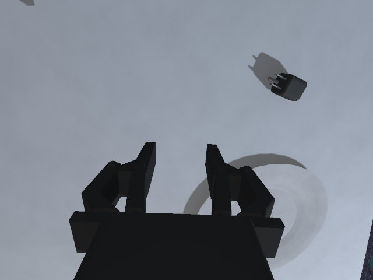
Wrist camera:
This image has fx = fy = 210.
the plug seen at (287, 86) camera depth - 26.6 cm
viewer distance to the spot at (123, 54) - 25.1 cm
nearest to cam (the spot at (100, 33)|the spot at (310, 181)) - The spot at (100, 33)
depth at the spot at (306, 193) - 37.2 cm
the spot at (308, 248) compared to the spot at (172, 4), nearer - The spot at (172, 4)
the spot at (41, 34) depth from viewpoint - 23.0 cm
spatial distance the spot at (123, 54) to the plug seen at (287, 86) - 20.6 cm
